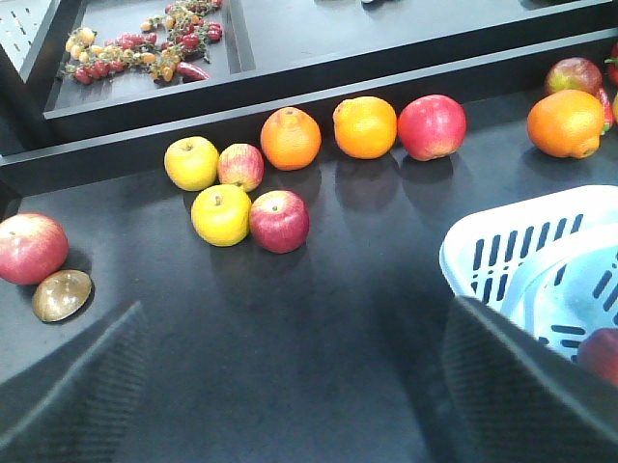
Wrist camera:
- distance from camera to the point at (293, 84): 83.2 centimeters
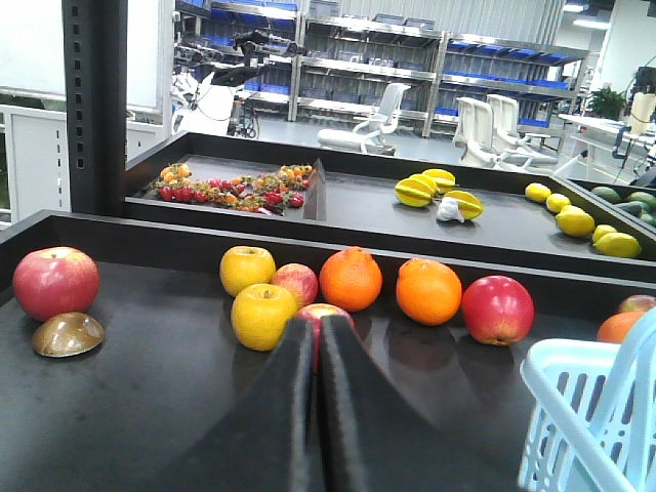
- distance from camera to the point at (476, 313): 68.3 centimeters
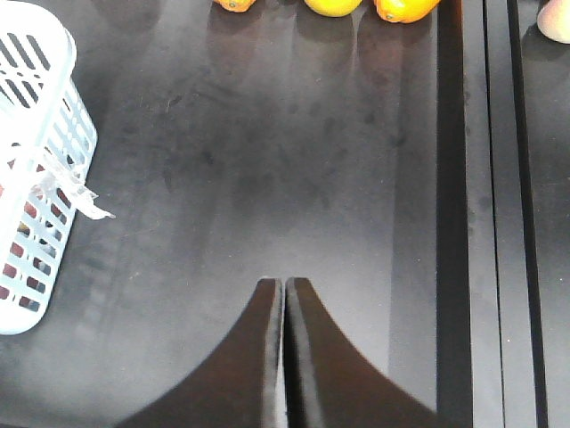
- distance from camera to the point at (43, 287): 39.7 centimeters
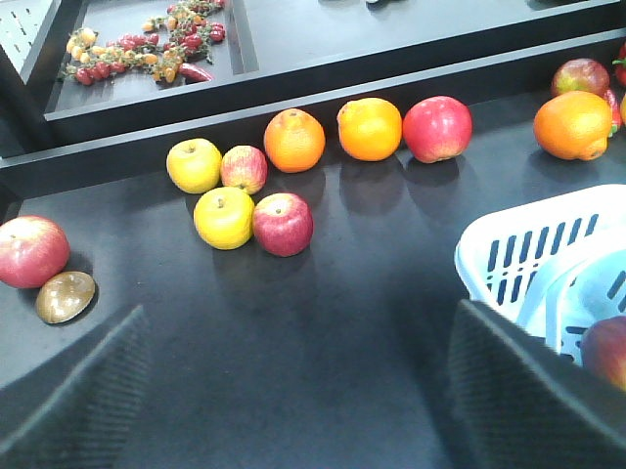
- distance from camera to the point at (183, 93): 80.6 centimeters
